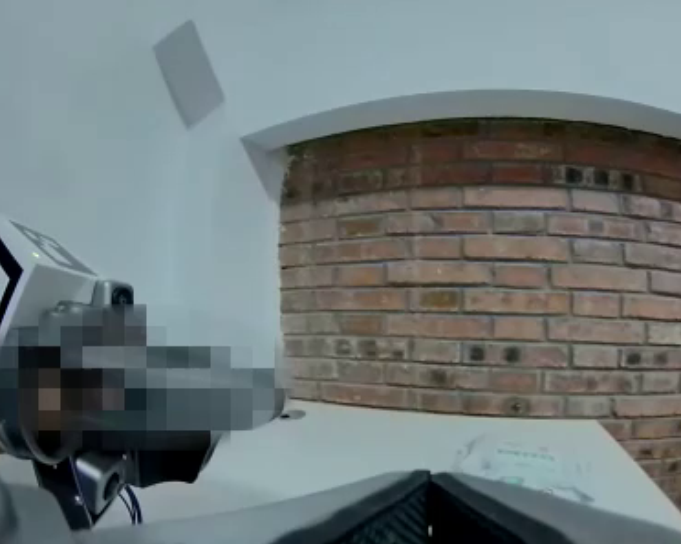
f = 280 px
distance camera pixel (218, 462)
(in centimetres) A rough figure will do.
42 cm.

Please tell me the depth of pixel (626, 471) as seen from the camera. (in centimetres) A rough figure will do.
20 cm.

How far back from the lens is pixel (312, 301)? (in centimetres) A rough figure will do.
73 cm.

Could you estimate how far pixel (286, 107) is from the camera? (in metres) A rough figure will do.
0.65 m.

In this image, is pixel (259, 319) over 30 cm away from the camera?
Yep.

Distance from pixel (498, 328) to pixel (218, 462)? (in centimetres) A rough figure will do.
62 cm.

